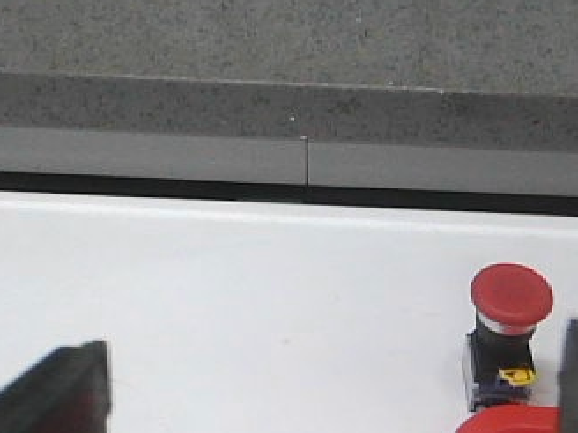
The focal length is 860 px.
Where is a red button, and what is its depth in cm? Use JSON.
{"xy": [510, 294], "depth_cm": 40.8}
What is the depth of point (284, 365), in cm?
47.0
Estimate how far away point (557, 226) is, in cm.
55.4
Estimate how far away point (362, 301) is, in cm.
50.5
